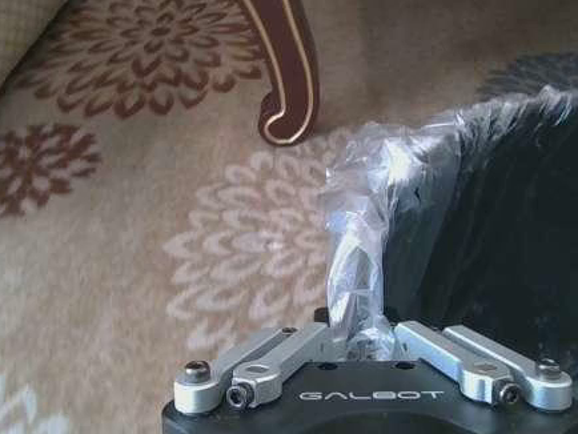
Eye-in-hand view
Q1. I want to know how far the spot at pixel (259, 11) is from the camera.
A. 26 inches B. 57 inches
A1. A.

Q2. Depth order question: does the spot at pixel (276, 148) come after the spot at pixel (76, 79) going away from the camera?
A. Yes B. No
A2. B.

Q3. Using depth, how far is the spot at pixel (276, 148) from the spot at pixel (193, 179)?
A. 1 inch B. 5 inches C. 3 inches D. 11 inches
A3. B.

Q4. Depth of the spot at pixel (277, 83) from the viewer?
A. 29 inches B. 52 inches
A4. A.

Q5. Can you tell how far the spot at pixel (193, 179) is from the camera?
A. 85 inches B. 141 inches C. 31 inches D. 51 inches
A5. C.

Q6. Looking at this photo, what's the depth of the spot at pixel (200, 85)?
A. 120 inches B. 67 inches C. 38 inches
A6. C.

